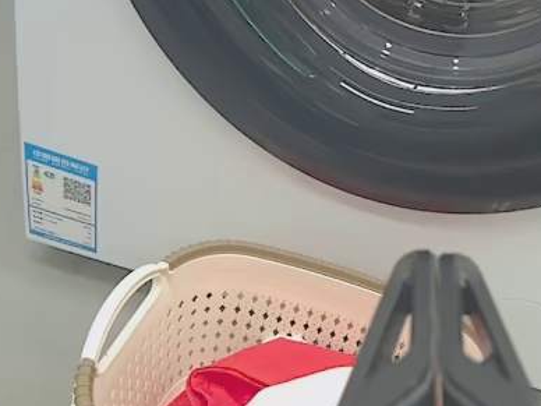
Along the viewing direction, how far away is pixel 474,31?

approx. 43.3cm

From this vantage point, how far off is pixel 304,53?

approx. 44.8cm

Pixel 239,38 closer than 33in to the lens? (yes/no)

yes

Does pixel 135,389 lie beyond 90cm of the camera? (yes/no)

no

